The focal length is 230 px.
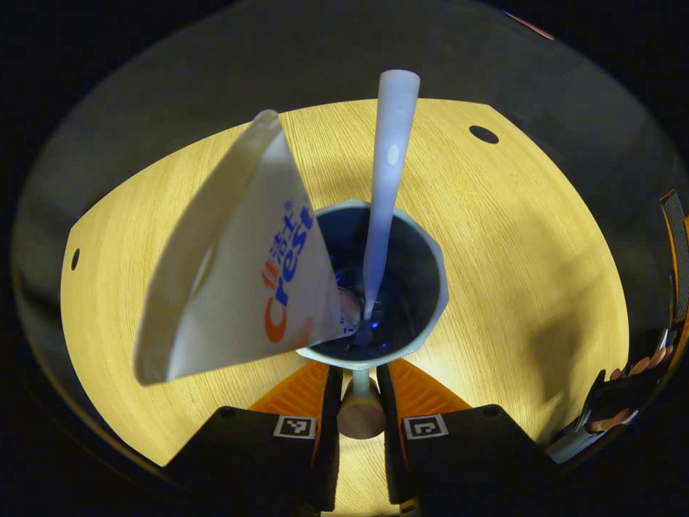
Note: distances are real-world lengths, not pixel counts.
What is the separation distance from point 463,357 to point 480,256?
0.124m

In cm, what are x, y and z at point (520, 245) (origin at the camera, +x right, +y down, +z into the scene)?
(21.8, -1.9, 22.0)

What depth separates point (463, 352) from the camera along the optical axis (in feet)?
0.614

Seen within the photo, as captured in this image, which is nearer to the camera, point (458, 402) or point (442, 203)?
point (458, 402)

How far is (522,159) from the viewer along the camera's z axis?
0.263 meters

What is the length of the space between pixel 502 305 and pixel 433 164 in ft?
0.704

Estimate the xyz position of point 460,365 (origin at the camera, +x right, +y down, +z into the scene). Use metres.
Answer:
(0.115, 0.122, 0.183)

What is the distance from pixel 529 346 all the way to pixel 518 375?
4.1 centimetres

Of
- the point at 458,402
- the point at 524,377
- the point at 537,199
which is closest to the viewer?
the point at 458,402

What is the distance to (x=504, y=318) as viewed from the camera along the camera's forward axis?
0.638ft

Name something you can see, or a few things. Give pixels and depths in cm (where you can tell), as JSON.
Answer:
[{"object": "counter", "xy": [517, 237], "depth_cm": 22.3}, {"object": "cup", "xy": [402, 287]}, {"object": "coaster", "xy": [359, 416]}]

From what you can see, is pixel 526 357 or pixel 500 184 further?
pixel 500 184

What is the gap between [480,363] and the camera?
181 millimetres

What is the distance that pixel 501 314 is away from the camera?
0.196 m

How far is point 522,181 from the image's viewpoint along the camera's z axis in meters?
0.249

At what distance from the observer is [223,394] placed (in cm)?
18.4

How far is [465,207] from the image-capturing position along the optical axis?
237mm

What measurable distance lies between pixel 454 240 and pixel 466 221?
0.034 m
